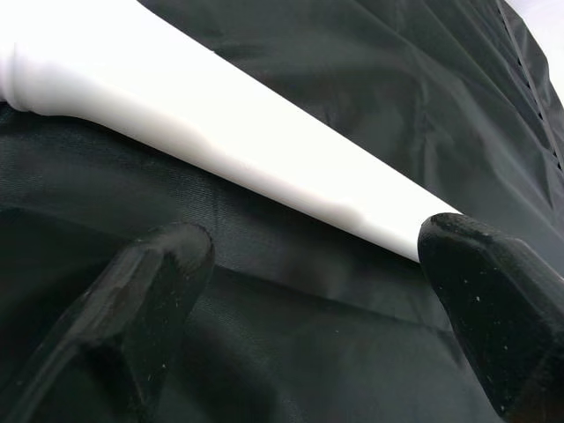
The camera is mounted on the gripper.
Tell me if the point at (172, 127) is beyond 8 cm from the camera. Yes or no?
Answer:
Yes
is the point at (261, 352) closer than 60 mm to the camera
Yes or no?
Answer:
No
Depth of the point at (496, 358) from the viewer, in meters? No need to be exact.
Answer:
Roughly 0.07 m from the viewpoint.
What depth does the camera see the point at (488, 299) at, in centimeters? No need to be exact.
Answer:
7 cm from the camera.
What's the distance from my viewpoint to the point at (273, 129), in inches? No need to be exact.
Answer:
Roughly 5 in.
